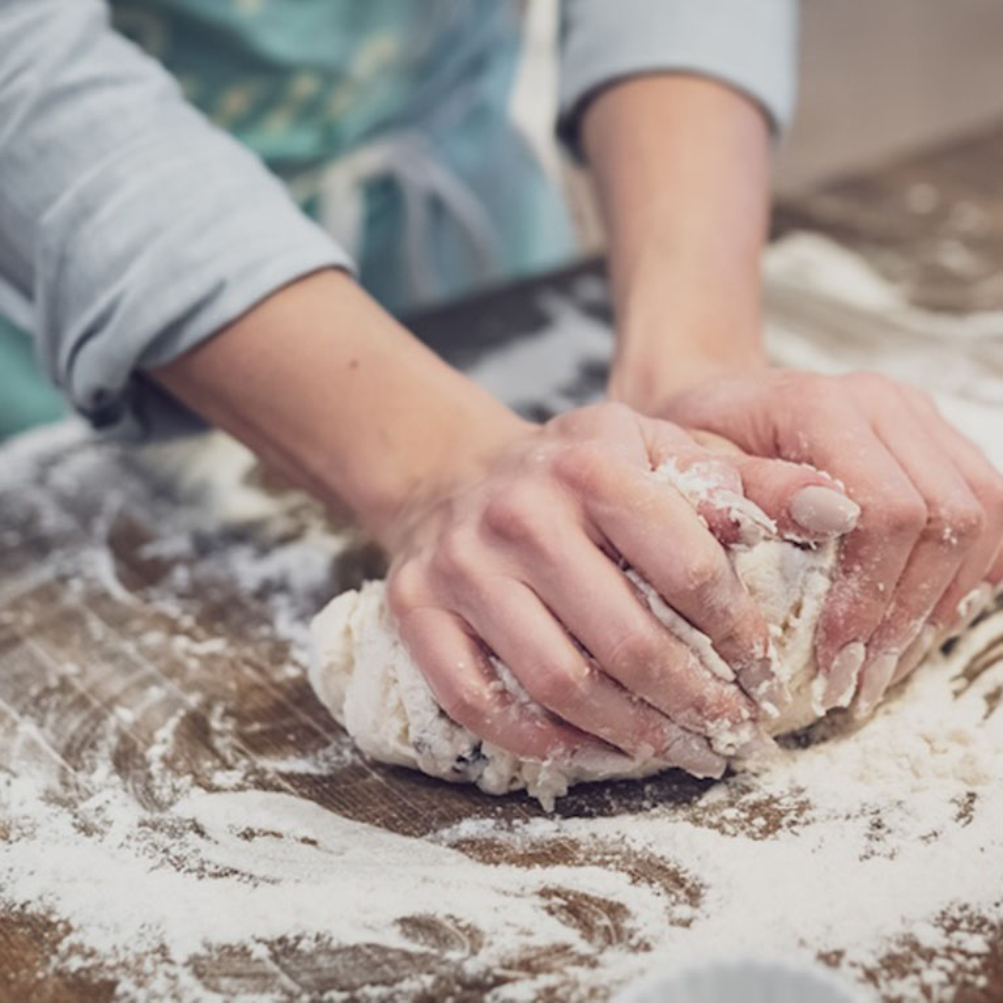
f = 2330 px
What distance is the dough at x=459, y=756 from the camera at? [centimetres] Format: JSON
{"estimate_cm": 89.5}
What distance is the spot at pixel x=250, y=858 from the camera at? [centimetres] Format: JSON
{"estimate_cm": 87.9}
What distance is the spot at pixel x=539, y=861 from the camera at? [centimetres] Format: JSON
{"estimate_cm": 86.3}
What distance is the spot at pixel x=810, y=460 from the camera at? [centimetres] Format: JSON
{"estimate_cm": 90.5}
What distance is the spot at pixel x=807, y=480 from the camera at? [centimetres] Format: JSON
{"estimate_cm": 87.6}
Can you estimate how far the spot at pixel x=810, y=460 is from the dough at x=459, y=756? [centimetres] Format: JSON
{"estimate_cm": 17.7}
